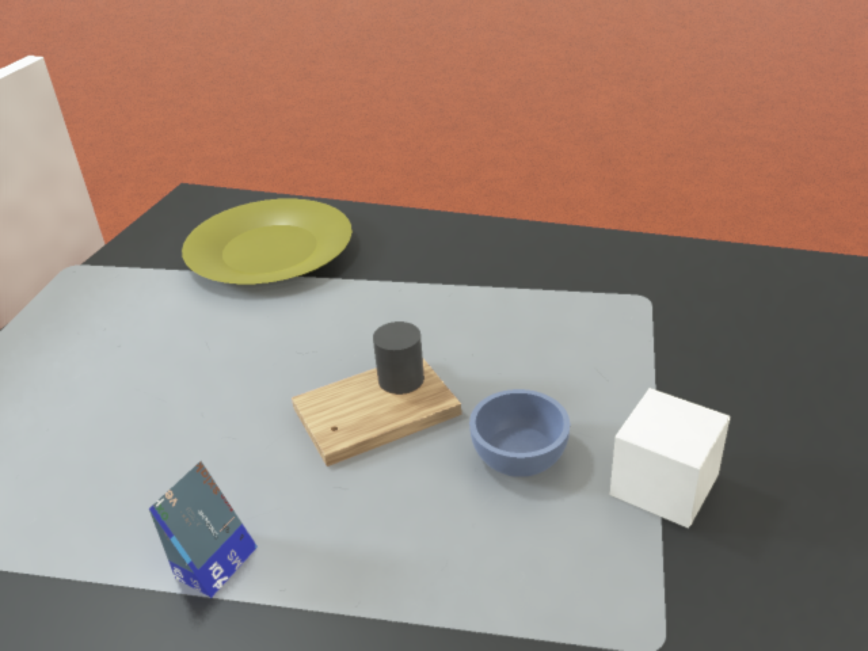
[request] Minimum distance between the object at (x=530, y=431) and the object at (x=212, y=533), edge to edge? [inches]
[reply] 6
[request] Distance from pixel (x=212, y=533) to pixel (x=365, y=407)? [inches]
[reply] 6
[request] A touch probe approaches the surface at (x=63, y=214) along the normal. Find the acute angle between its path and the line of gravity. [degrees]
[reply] 90
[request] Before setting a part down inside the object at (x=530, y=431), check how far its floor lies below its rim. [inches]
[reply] 1
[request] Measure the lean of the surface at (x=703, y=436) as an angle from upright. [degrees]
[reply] 90
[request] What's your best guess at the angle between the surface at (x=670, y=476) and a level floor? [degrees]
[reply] 90
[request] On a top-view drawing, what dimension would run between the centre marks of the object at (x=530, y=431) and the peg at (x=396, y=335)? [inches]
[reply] 4
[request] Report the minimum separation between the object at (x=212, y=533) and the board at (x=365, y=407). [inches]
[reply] 3
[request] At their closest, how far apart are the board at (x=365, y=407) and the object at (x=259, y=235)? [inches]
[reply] 6
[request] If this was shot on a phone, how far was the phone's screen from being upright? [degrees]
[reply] 36
